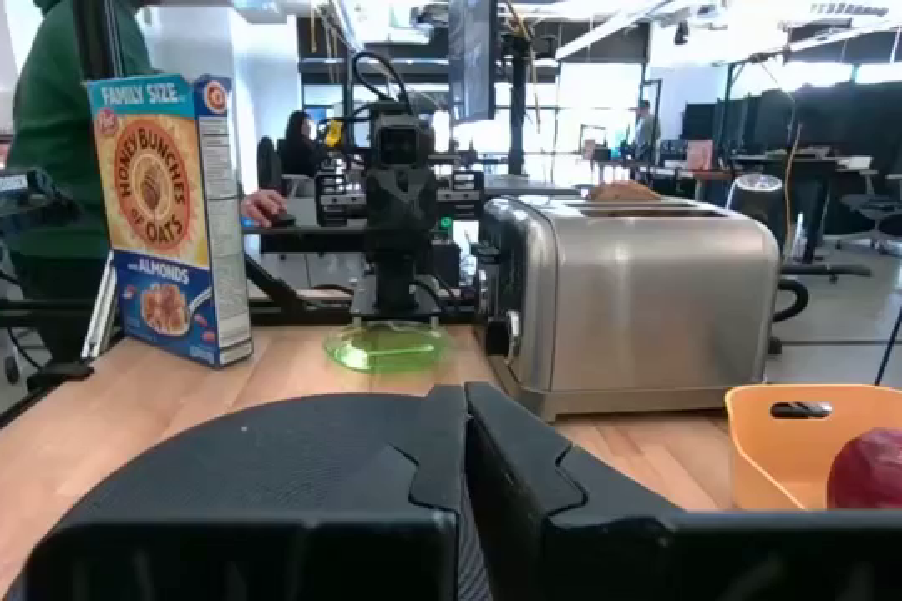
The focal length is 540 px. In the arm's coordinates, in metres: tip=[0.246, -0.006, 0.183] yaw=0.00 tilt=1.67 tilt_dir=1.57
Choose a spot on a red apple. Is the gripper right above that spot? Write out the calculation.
Red apple: pixel (894, 464)
Going straight down, the gripper lands: below the picture
Error right in the picture ≈ 0.261 m
Error up in the picture ≈ 0.169 m
Picture right, in the arm's axes = (cos(yaw), sin(yaw)) = (cos(0.00), sin(0.00)) = (1.000, 0.000)
Picture up, in the arm's axes = (-sin(yaw), cos(yaw)) = (0.000, 1.000)
Move = error right · picture right + error up · picture up = 0.261 · (1.000, 0.000) + 0.169 · (0.000, 1.000) = (0.261, 0.169) m
Target = tip + move = (0.246, -0.006) + (0.261, 0.169) = (0.507, 0.163) m
Length of the move = √(0.261² + 0.169²) = 0.311 m
Lined up (within 0.02 m)? 0.311 ≥ 0.02, so no
